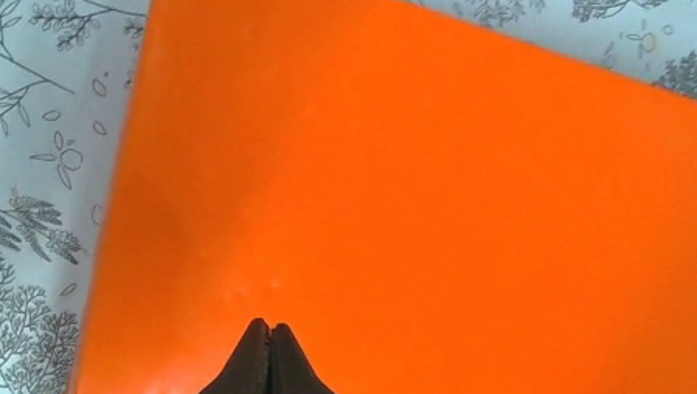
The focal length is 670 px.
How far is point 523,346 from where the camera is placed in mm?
257

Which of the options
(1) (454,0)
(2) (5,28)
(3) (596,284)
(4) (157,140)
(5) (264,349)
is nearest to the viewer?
(5) (264,349)

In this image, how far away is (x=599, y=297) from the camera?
0.267 metres

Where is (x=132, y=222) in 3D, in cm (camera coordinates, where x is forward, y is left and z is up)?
(19.9, 6.6, -0.8)

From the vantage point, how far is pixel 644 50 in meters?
0.358

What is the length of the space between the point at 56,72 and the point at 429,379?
179 millimetres

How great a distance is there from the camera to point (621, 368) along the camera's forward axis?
0.275m

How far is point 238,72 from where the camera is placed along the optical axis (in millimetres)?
210

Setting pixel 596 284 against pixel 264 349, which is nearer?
pixel 264 349

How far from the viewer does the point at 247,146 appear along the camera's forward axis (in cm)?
21.1

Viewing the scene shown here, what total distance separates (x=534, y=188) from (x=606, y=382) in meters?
0.089

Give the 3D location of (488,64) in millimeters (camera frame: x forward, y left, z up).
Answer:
(240, -47, 45)

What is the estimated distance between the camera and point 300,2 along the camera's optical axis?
0.706 feet

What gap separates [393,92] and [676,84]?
21.3cm

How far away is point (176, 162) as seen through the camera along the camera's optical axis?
0.671 ft

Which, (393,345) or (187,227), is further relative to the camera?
(393,345)

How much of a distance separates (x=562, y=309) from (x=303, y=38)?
142 mm

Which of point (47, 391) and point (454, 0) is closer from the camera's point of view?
point (47, 391)

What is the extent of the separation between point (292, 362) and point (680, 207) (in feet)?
0.695

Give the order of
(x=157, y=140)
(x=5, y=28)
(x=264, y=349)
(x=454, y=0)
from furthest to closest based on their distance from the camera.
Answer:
(x=454, y=0)
(x=5, y=28)
(x=157, y=140)
(x=264, y=349)

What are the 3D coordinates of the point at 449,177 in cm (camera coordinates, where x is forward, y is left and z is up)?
(23.6, -3.4, 0.6)

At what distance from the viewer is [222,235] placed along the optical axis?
0.210 metres

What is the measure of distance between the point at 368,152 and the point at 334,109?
0.061 ft
